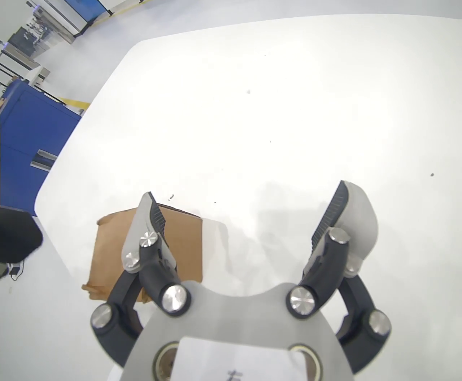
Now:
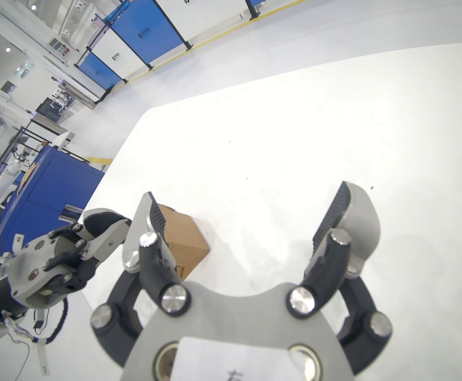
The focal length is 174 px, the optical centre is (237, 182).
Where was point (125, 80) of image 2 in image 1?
[110, 12]
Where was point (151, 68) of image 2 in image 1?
[141, 0]
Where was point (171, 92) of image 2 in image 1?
[164, 31]
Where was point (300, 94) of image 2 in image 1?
[348, 43]
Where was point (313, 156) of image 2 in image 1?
[360, 124]
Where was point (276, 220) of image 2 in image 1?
[305, 198]
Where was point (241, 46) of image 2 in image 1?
out of view
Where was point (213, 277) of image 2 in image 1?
[218, 256]
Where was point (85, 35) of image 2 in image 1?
out of view
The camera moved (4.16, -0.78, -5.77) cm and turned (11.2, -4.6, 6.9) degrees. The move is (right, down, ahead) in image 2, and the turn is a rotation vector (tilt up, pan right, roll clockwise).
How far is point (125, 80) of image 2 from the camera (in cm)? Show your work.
Match in image 1: (110, 12)
Lens distortion: too large to triangulate
Depth by eye ~ 429.3 cm
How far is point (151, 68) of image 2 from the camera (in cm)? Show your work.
Match in image 1: (141, 0)
Lens distortion: too large to triangulate
Depth by eye ~ 382.9 cm
